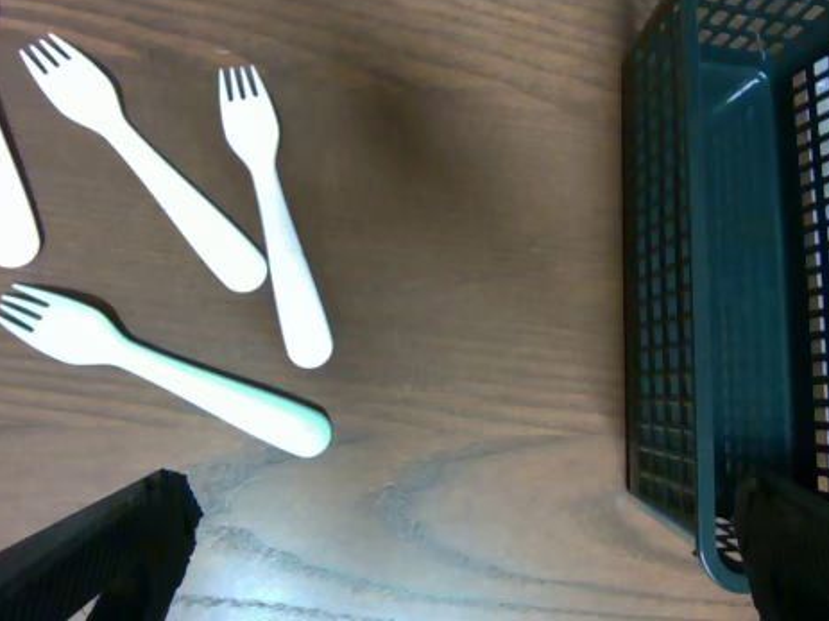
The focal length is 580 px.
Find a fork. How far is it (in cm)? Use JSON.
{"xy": [79, 90], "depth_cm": 27.3}
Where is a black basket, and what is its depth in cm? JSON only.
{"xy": [790, 369], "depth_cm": 32.9}
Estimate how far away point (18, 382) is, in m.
0.254
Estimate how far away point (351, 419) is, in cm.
28.2
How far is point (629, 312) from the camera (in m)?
0.312
